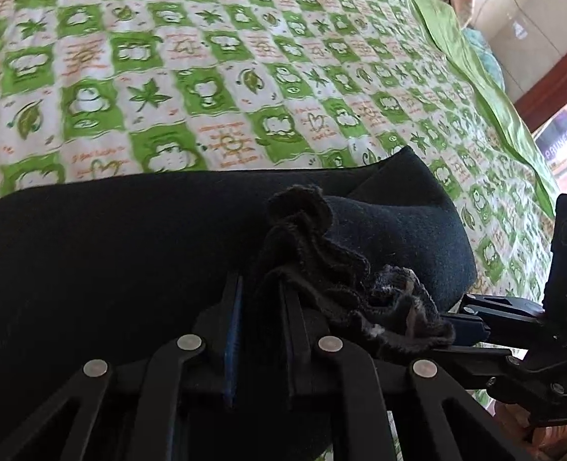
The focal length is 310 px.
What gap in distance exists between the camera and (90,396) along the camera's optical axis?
54 mm

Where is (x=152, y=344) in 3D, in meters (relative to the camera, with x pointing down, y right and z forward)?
(0.046, -0.050, 0.109)

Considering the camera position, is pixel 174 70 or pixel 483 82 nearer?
pixel 174 70

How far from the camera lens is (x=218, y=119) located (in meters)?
0.189

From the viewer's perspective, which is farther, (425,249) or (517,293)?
(517,293)

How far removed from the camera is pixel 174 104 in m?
0.176

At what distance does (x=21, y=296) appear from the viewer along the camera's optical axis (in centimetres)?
8.9

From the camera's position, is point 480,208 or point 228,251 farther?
point 480,208

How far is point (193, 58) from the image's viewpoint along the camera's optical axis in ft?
0.650

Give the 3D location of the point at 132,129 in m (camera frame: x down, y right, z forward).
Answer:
(-0.057, -0.087, 0.156)

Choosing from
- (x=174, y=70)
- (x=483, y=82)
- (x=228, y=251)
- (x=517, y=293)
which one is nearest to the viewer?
(x=228, y=251)

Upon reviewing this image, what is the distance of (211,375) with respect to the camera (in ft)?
0.226

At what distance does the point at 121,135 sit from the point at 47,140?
4.4 centimetres

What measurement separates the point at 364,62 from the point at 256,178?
27.2 centimetres

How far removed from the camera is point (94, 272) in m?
0.106

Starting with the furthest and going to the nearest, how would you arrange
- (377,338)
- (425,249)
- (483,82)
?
(483,82), (425,249), (377,338)

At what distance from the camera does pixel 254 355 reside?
12.3cm

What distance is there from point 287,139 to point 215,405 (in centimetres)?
18.1

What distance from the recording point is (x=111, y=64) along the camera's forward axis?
0.529 ft

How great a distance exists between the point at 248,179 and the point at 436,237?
110mm

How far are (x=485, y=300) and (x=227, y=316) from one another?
167 mm

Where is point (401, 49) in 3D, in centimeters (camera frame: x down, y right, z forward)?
(-26.7, 18.4, 38.5)
